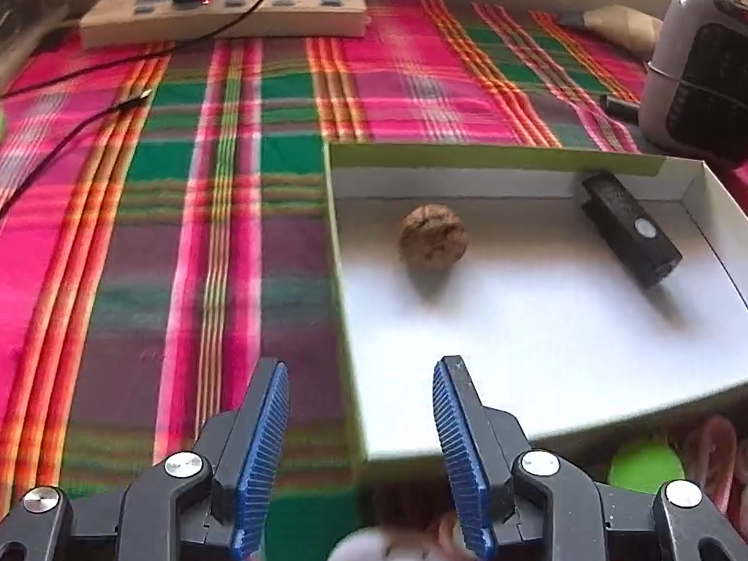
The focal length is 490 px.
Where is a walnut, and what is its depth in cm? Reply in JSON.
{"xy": [435, 238], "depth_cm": 20.2}
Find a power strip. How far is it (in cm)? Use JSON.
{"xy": [320, 9], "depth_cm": 37.2}
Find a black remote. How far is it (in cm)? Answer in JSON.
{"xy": [624, 224], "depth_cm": 21.9}
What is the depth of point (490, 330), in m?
0.20
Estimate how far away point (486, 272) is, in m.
0.22
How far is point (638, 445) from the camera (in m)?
0.14
